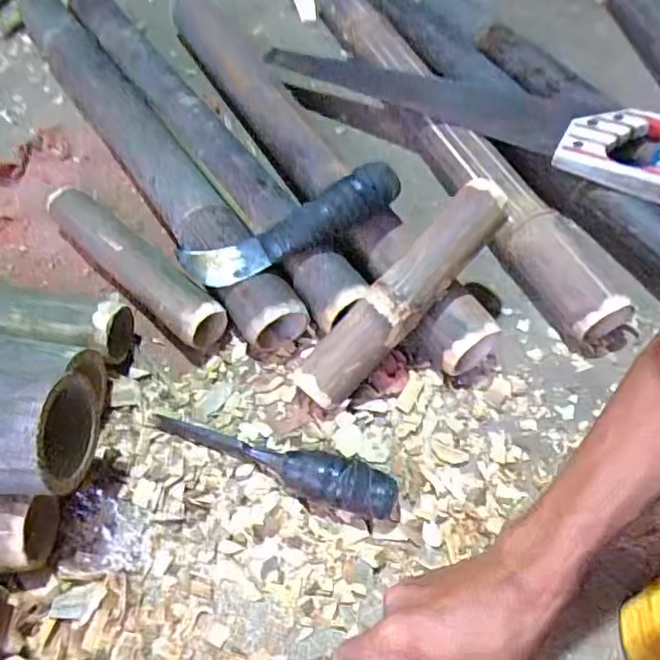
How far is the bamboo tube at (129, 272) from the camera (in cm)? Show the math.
Edges: (49, 194), (221, 338)
Actual size ≈ 21.5 cm
Apparent size = √((221 − 49)² + (338 − 194)²) = 224 px
Focal length ≈ 560 px
Depth = focal length × actual size / apparent size = 560 × 21.5 / 224 = 53.8 cm
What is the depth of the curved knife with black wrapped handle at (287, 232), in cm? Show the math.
Edges: (189, 274), (398, 178)
Actual size ≈ 20.8 cm
Apparent size = √((398 − 189)² + (274 − 178)²) = 230 px
Depth = focal length × actual size / apparent size = 560 × 20.8 / 230 = 50.6 cm
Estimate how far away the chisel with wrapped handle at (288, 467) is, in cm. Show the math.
Edges: (154, 422), (398, 501)
Actual size ≈ 20.1 cm
Apparent size = √((398 − 154)² + (501 − 422)²) = 256 px
Depth = focal length × actual size / apparent size = 560 × 20.1 / 256 = 44.0 cm
